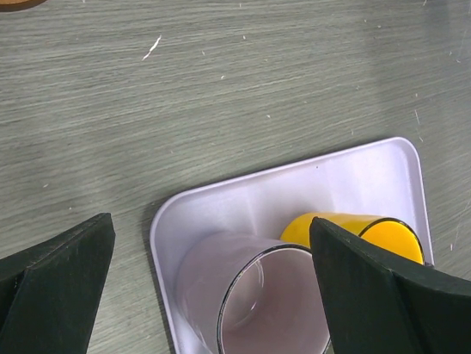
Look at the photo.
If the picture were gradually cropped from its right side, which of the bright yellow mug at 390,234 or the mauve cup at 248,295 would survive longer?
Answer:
the mauve cup
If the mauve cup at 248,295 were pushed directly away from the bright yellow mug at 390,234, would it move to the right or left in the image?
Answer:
left
